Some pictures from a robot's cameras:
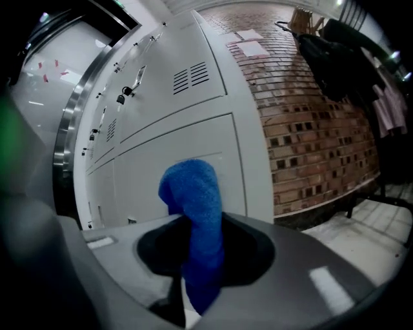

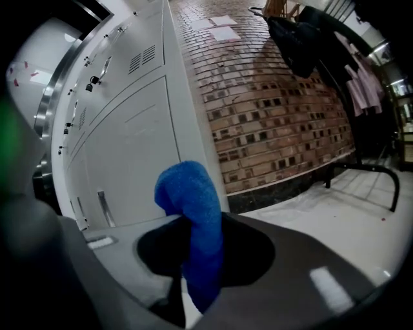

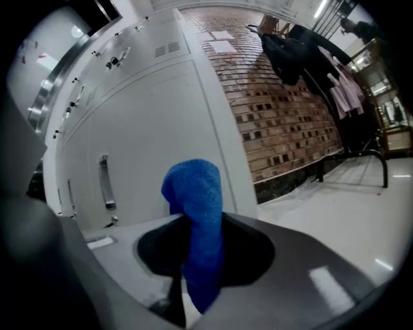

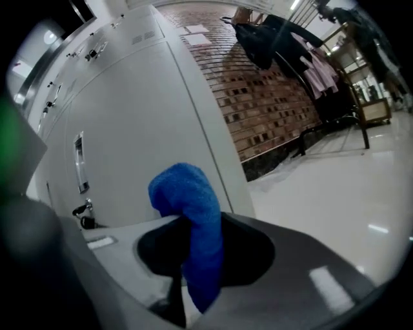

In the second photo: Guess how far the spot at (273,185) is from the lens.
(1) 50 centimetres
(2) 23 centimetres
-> 1
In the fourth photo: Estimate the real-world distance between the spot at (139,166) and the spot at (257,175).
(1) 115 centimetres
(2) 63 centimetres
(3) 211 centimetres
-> 2
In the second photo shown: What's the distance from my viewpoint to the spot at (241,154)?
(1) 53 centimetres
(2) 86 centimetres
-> 1
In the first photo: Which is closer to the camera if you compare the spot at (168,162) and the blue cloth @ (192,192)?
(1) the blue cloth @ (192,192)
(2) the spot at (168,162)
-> 1
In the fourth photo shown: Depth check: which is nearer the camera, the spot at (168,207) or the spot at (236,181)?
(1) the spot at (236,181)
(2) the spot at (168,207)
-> 2
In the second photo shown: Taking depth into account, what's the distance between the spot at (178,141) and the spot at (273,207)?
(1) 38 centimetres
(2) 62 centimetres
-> 2
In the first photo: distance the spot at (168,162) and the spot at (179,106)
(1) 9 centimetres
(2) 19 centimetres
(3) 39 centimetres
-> 1
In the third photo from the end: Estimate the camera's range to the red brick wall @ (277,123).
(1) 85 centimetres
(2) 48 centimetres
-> 2
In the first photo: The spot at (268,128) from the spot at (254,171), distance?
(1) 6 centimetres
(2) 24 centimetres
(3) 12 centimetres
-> 1
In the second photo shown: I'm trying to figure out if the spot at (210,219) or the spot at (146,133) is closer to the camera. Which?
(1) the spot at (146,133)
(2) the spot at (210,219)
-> 2
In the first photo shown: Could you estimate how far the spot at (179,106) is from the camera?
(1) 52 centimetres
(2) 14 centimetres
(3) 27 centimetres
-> 2
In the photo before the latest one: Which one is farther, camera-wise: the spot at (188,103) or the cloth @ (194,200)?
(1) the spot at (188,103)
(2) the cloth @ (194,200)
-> 1
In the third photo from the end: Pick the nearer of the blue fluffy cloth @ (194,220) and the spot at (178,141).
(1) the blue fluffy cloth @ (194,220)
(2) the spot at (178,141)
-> 1
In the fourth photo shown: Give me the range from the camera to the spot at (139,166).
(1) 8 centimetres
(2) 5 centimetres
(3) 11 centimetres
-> 3
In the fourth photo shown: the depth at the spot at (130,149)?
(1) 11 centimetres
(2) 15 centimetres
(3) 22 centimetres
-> 1
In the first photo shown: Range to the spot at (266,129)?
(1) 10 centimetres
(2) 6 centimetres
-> 1
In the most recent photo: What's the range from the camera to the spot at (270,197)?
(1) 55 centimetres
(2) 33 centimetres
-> 2
